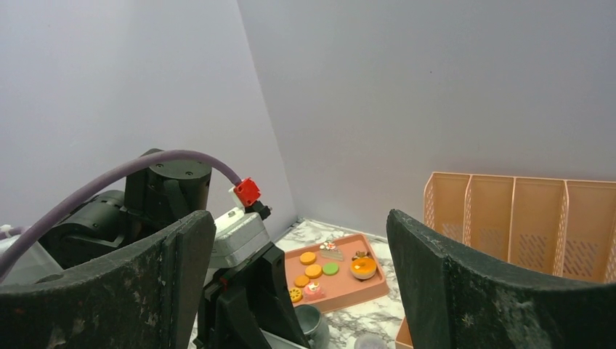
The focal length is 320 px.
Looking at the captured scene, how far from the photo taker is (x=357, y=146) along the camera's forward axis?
0.899 meters

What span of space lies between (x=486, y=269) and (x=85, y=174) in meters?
0.823

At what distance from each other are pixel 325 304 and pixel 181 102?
25.16 inches

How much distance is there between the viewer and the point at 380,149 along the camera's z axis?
854 mm

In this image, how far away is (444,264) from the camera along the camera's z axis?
3.36 inches

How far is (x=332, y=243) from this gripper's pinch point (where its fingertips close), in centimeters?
81.8

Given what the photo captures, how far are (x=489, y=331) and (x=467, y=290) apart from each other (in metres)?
0.010

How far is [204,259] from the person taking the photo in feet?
0.444

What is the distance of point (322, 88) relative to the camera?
88.6 centimetres

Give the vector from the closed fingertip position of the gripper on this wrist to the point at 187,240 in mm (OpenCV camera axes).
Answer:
(-40, 5, -32)

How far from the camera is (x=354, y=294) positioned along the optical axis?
30.08 inches

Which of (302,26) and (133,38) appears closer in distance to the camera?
(133,38)

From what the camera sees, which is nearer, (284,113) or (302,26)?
(302,26)

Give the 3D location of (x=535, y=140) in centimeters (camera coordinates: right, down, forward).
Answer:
(44.4, -7.1, 61.4)

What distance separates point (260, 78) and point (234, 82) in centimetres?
10.3

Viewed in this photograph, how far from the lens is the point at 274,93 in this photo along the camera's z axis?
1016 mm

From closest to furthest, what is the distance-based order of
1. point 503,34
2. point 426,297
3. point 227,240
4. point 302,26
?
point 426,297
point 227,240
point 503,34
point 302,26

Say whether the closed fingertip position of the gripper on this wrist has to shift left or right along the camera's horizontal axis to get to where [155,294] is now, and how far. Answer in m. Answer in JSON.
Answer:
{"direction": "left", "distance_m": 0.041}

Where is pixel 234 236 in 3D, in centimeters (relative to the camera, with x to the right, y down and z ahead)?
(-5.3, 4.2, 22.3)

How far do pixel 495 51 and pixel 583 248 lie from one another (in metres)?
0.425

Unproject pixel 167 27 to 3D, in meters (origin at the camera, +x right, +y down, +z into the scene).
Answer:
(-0.360, -0.378, 0.792)

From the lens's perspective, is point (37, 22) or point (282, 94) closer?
point (37, 22)

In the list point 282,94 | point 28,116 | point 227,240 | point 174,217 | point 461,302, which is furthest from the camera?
point 282,94

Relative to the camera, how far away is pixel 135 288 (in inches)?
3.29

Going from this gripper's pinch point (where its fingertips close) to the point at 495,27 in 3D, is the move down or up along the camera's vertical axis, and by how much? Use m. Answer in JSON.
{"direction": "up", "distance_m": 0.294}

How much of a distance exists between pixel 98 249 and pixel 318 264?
2.221 ft

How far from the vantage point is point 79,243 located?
0.289 m
